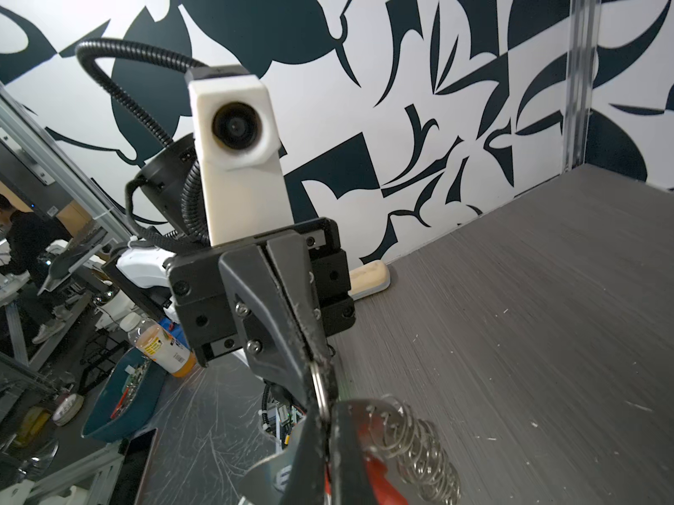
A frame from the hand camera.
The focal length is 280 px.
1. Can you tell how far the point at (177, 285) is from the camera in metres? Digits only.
0.145
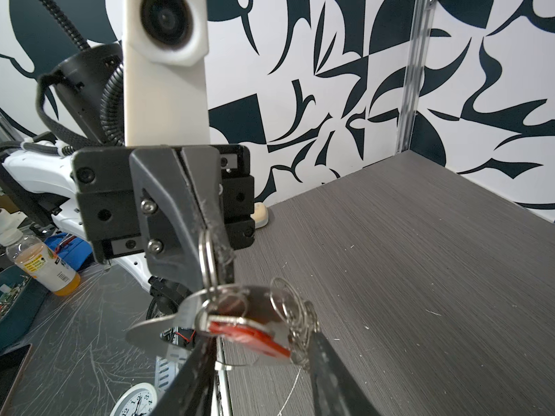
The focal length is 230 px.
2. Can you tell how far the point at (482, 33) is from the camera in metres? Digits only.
0.552
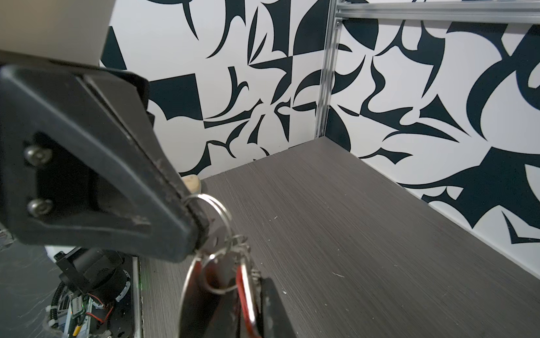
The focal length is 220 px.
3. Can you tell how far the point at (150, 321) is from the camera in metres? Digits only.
0.390
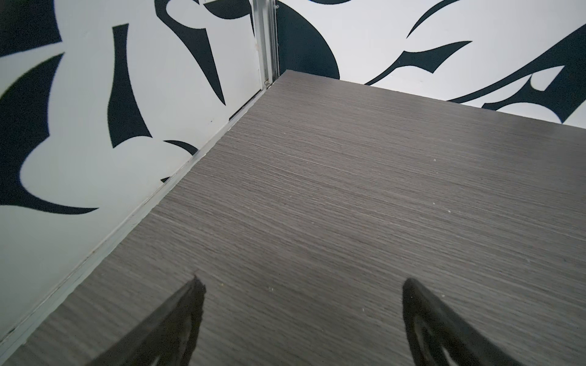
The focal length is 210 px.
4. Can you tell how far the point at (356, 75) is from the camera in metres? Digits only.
0.417
